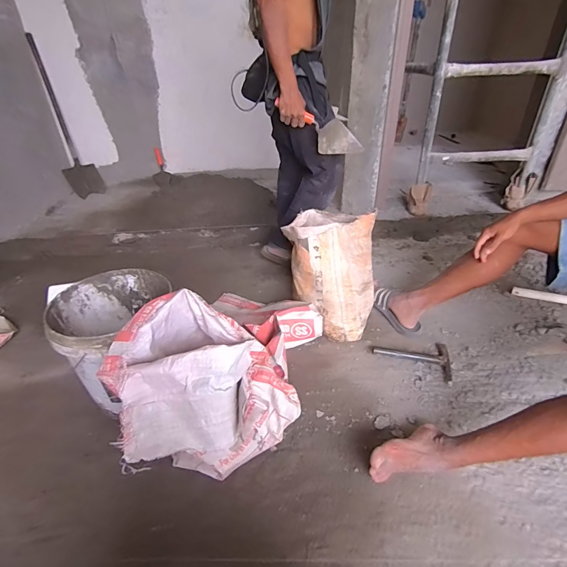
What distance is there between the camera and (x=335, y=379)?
107.0 cm

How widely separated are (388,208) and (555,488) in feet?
5.268

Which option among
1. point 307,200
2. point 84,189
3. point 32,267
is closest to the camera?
point 307,200

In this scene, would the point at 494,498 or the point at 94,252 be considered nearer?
the point at 494,498

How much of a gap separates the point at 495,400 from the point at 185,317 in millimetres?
888

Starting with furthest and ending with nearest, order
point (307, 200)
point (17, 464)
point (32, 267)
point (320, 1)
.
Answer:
point (32, 267)
point (307, 200)
point (320, 1)
point (17, 464)

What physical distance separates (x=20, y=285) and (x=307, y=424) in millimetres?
1389

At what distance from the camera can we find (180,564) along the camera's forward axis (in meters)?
0.699

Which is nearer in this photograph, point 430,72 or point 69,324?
point 69,324

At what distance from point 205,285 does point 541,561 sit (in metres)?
1.362

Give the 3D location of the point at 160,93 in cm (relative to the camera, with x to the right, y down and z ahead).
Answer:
(-81.4, -125.8, 232.1)

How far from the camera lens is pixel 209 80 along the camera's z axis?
93.43 inches

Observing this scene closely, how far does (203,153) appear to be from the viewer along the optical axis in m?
2.594

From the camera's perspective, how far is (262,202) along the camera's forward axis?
87.57 inches

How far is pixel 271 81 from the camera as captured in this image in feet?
3.836

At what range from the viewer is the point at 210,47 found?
2259 millimetres

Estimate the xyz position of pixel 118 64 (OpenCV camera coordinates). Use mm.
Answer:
(-1030, -1366, 2195)

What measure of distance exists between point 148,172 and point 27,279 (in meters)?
1.283

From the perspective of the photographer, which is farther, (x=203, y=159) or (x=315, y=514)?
(x=203, y=159)

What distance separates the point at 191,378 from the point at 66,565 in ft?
1.408

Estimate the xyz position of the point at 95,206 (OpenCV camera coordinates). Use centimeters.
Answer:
(-124.5, -50.9, 232.1)

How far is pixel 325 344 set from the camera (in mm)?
1195

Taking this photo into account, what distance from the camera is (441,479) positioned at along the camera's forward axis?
81.9 cm
